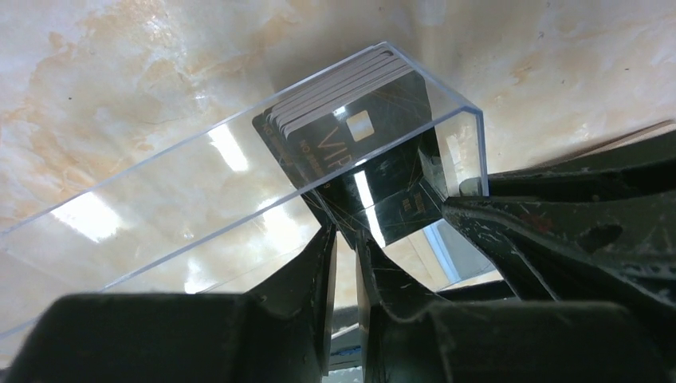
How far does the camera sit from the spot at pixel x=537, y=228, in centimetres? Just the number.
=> 9.1
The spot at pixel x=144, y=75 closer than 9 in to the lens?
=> Yes
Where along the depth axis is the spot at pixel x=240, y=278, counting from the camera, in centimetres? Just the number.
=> 26.7
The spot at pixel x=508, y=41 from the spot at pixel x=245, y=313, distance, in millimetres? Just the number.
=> 156
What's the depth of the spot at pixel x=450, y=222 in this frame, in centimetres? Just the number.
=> 14.9
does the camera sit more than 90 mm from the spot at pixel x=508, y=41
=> Yes
